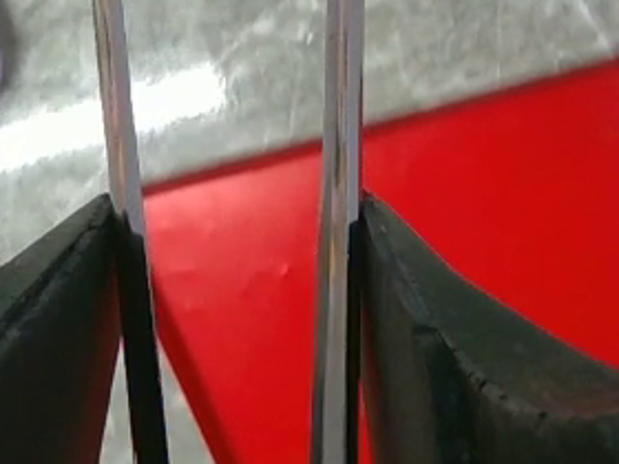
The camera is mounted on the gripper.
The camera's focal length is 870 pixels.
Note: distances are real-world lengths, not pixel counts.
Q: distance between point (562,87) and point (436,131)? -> ~50 mm
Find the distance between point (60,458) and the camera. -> ~106 mm
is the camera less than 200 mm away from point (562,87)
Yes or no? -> no
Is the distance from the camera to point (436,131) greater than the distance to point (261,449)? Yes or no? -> no
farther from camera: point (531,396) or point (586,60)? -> point (586,60)
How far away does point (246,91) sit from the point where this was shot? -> ~334 mm
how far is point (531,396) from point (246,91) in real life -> ~277 mm
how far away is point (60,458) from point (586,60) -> ~270 mm
